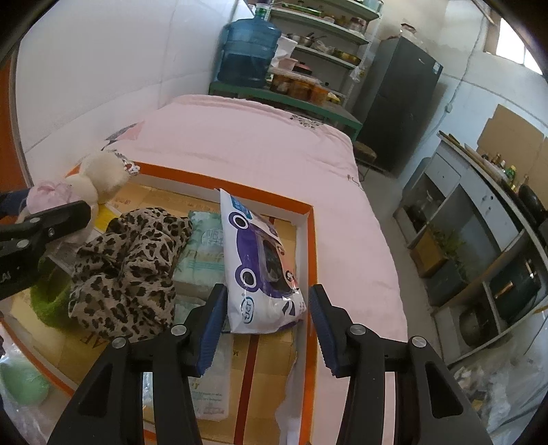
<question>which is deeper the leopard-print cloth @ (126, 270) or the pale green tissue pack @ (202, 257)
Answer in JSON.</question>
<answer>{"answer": "pale green tissue pack"}</answer>
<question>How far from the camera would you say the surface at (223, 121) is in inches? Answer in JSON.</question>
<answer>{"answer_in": 16.2}</answer>
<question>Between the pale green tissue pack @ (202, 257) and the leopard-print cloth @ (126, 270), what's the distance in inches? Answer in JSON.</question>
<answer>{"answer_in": 2.4}</answer>
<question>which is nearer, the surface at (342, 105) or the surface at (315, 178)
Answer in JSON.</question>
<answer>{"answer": "surface at (315, 178)"}</answer>
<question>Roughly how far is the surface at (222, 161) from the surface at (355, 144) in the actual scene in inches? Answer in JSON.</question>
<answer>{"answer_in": 65.1}</answer>
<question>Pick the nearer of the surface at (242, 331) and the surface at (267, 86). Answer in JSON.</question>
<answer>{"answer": "surface at (242, 331)"}</answer>
